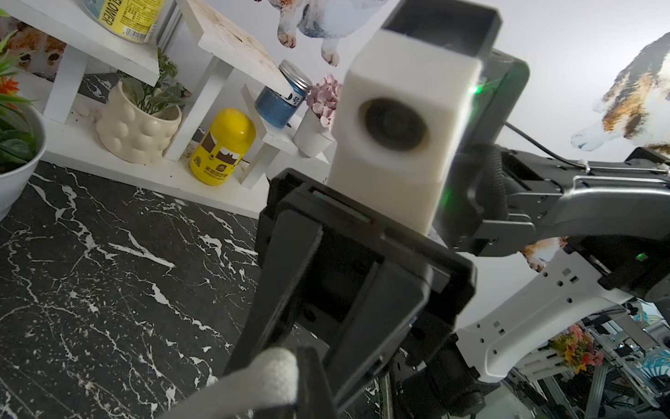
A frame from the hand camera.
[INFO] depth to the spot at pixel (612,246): 39.3 cm
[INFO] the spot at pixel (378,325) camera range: 12.0 cm
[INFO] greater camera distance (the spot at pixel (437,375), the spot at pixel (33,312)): The spot at pixel (437,375)
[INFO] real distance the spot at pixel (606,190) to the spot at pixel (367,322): 30.5 cm
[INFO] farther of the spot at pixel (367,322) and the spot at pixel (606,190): The spot at pixel (606,190)
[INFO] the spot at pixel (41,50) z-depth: 40.8 cm
